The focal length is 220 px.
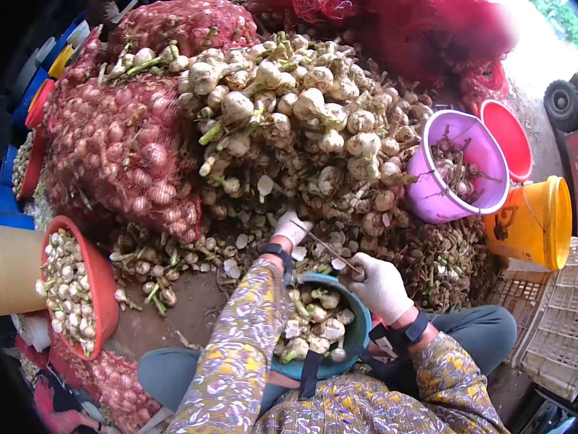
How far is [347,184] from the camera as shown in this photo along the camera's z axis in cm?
49.5

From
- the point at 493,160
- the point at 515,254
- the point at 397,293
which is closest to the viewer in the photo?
the point at 397,293

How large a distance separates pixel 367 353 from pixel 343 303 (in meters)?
0.160

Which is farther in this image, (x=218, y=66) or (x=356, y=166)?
(x=356, y=166)

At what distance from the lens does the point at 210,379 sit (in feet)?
0.632

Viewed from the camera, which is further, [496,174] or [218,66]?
[496,174]

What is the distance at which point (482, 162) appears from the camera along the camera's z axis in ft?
1.349

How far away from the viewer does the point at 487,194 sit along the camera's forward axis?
39.4cm

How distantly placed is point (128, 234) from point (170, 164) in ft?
1.169

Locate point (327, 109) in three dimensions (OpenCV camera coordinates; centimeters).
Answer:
(6.8, -20.2, 37.6)

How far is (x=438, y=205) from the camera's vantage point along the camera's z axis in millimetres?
440

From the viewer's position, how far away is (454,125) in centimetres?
43.1

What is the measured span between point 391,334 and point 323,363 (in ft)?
1.044

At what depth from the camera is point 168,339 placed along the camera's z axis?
62.9cm

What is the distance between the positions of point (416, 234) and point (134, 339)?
43.32 inches

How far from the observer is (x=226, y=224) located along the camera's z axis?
63.5cm

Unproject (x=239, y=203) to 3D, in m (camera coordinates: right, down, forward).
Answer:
(-0.130, -0.035, 0.568)

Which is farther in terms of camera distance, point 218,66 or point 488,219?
point 488,219

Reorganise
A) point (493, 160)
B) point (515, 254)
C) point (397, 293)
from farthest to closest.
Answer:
point (515, 254), point (493, 160), point (397, 293)

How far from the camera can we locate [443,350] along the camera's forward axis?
0.227 meters

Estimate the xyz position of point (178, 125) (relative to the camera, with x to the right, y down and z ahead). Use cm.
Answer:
(-22.9, -18.5, 38.4)

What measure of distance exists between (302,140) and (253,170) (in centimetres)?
12.9

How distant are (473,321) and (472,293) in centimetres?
39.5
